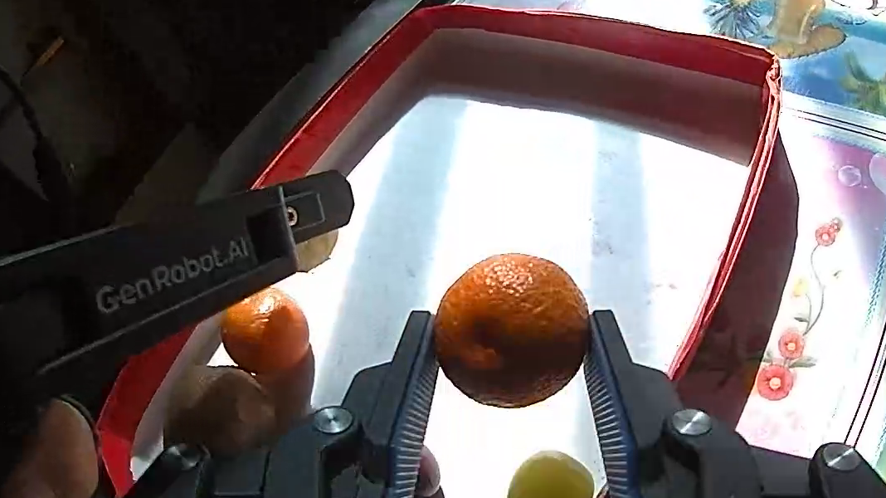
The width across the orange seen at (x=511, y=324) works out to 1.3 in.
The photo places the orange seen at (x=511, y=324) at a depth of 4.1 in.
